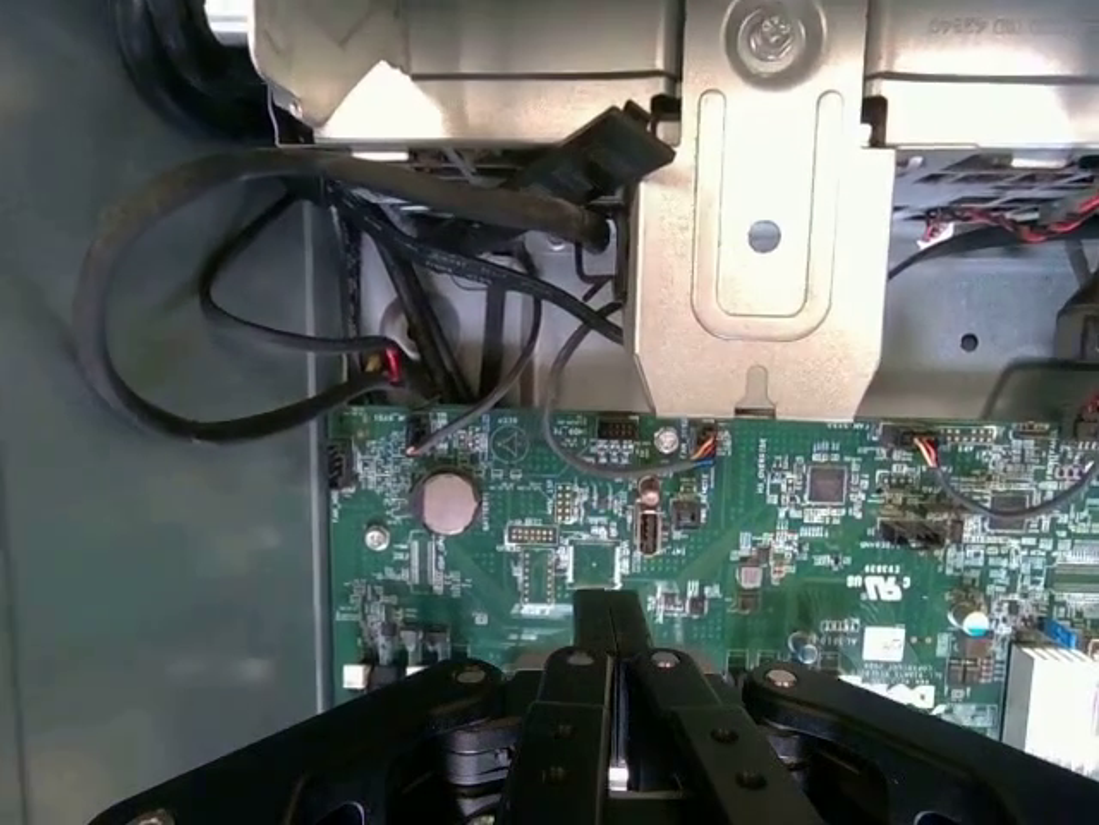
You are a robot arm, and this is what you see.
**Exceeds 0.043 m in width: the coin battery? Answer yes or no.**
No

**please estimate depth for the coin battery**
The depth is 0.217 m.

